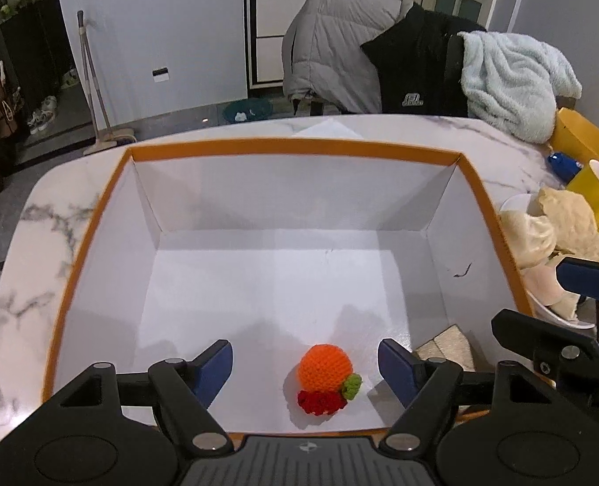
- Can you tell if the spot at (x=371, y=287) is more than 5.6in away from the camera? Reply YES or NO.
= YES
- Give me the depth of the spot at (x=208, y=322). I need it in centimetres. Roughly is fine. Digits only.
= 28
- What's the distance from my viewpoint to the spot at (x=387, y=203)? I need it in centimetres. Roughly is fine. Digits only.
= 31
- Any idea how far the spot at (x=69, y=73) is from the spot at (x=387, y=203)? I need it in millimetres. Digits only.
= 3497
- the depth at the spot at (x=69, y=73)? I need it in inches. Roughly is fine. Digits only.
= 91
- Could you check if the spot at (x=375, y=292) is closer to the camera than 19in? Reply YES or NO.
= YES
